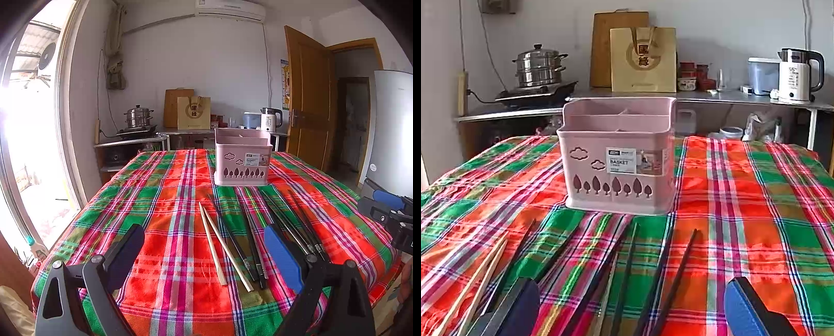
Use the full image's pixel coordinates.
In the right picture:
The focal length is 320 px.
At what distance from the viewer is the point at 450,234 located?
378 millimetres

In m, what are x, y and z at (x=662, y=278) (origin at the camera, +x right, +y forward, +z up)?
(0.033, 0.290, -0.104)

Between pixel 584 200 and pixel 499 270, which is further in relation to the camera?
pixel 584 200

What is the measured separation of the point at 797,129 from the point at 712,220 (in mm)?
1434

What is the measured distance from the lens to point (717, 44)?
1.612 m

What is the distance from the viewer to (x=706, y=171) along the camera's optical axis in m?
0.540

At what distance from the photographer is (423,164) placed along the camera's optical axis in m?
1.331

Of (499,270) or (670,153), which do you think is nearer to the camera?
(499,270)

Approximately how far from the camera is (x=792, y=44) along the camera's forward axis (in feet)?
4.972

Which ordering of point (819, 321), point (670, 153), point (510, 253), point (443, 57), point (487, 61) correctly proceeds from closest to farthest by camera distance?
point (819, 321)
point (510, 253)
point (670, 153)
point (443, 57)
point (487, 61)

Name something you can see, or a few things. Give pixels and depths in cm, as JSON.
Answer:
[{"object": "kettle", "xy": [800, 75], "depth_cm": 116.1}, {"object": "pink utensil basket", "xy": [620, 158], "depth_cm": 39.9}, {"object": "counter", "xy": [693, 97], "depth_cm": 136.9}, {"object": "plaid tablecloth", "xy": [760, 247], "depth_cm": 32.1}]

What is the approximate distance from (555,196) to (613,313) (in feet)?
0.845

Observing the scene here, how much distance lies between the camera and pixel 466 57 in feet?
4.988

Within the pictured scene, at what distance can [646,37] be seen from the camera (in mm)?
1421

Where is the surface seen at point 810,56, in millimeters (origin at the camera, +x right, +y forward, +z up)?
(768, 1140, 493)

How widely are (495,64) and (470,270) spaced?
1788 mm

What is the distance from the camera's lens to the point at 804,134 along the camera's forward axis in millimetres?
1421

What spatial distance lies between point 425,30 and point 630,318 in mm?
1605
